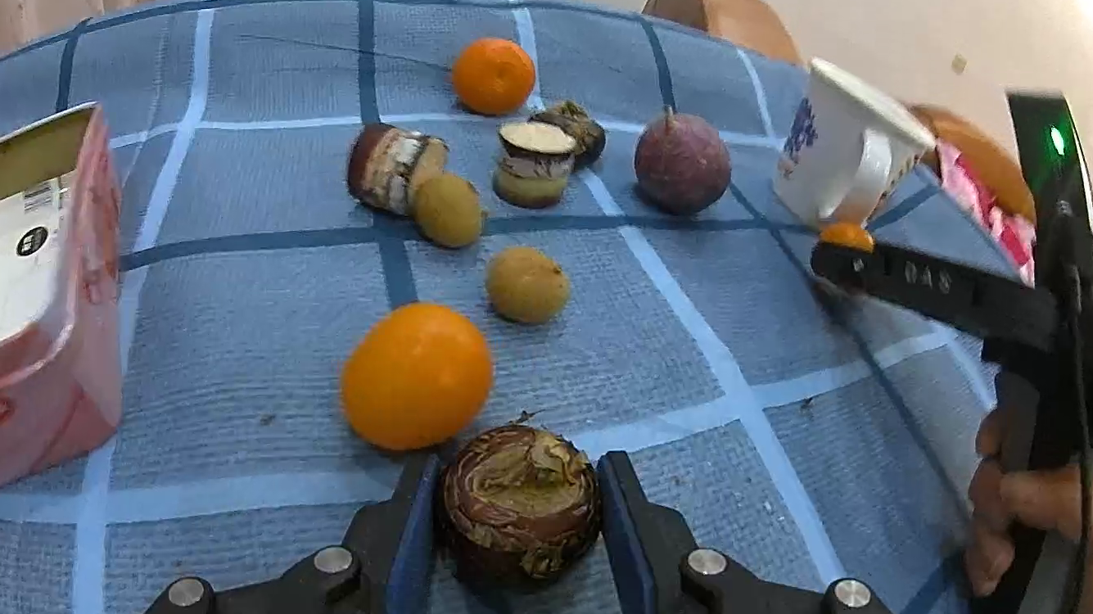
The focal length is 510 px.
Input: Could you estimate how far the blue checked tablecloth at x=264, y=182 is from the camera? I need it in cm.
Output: 20.1
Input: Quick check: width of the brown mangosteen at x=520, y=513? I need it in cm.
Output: 3.8
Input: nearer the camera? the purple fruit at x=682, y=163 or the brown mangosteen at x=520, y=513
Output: brown mangosteen
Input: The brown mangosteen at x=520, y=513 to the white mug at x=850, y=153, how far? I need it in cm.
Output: 27.7
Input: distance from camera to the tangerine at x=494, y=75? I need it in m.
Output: 0.258
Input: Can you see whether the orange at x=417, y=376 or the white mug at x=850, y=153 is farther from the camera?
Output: white mug
